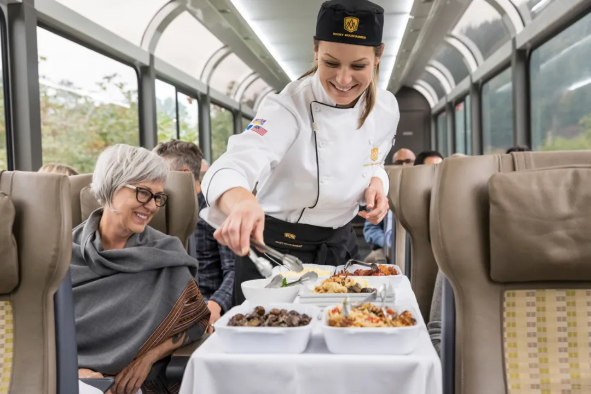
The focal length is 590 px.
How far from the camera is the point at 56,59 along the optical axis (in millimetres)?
4660

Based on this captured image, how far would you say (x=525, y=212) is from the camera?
1.40 metres

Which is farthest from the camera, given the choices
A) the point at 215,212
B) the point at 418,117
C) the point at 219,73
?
the point at 418,117

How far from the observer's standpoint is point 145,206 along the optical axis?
2.32 m

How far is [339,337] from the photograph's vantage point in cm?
129

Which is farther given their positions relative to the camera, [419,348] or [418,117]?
[418,117]

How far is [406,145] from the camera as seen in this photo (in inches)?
602

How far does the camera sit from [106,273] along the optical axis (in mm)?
2279

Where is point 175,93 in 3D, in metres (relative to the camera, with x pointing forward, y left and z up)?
(7.75, 1.58, 1.37)

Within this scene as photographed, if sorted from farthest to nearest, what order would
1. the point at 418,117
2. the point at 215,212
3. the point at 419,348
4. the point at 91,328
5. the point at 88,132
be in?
the point at 418,117 > the point at 88,132 > the point at 91,328 > the point at 215,212 > the point at 419,348

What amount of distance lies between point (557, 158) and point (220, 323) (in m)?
0.98

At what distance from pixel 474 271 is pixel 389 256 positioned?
8.85 feet

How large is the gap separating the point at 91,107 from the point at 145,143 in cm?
114

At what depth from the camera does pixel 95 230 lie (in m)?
2.31

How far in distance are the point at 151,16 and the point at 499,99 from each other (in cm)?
470

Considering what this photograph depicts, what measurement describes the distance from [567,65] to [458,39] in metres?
3.28

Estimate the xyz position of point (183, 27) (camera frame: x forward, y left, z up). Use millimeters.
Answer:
(7098, 1355, 2051)

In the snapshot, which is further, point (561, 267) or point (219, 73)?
point (219, 73)

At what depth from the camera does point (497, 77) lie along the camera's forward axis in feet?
26.6

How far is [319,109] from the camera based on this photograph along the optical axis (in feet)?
7.12

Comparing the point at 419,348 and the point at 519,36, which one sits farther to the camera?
the point at 519,36

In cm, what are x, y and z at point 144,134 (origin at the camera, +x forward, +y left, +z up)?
(654, 168, 70)

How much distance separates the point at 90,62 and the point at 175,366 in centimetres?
403
